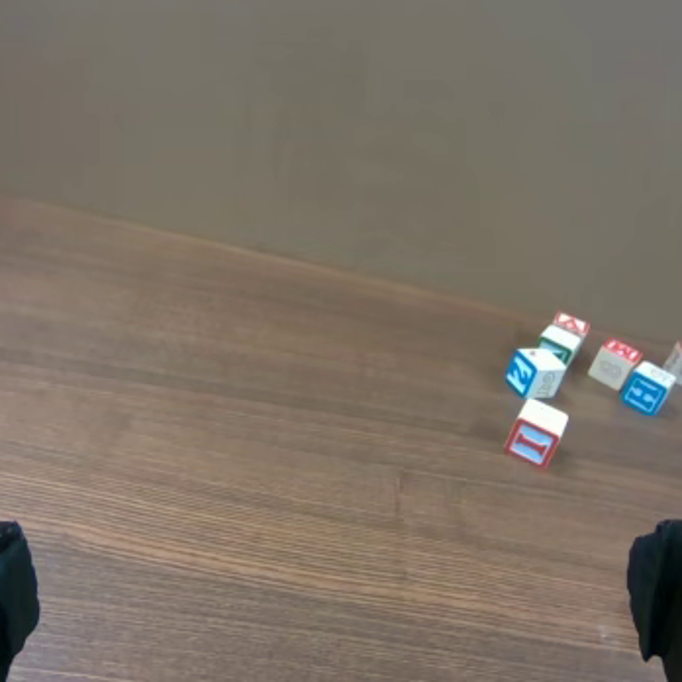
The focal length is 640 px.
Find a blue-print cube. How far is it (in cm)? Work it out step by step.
Location: (647, 387)
Edge pixels: (635, 409), (659, 367)
Apparent span = √((659 − 635)² + (409 − 367)²) = 48 px
True span ≈ 4.0 cm
Distance from the camera = focal length × true span ÷ apparent span = 640 × 4.0 ÷ 48 = 53.3 cm
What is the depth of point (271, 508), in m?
0.341
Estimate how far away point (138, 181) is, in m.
0.600
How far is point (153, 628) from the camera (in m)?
0.268
